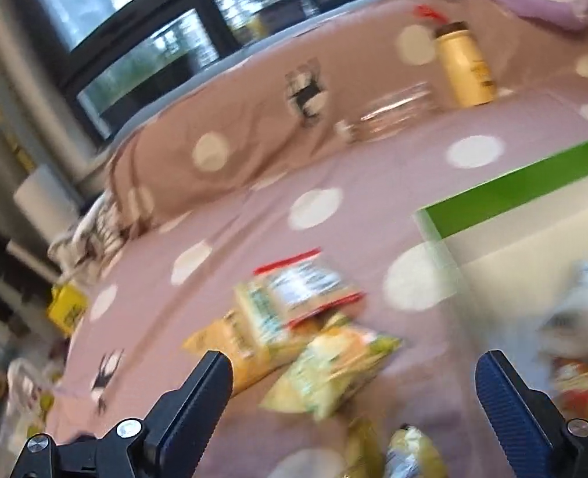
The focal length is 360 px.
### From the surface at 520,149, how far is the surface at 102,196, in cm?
~82.2 cm

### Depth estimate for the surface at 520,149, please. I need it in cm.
~33.8 cm

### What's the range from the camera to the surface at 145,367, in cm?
~37.6 cm

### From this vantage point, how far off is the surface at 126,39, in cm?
~104.7 cm

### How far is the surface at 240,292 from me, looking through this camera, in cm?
~33.4 cm

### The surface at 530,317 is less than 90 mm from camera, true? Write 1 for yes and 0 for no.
0

